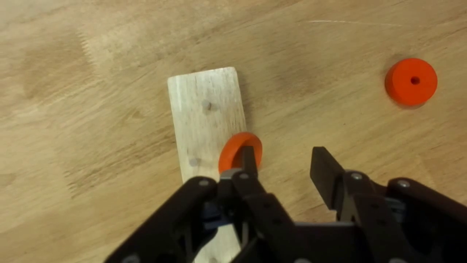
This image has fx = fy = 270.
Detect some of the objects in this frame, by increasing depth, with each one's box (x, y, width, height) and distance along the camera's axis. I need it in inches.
1. orange wheel: [218, 132, 44, 42]; 7.1 in
2. orange wheel: [385, 58, 52, 48]; 8.3 in

